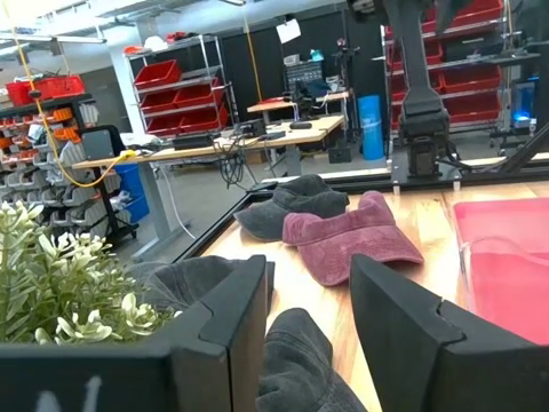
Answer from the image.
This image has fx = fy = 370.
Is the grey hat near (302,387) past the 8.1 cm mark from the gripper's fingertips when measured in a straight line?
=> Yes.
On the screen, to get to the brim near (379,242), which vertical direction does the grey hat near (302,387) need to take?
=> Up.
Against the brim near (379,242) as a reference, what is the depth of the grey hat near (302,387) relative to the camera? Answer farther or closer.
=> Closer.
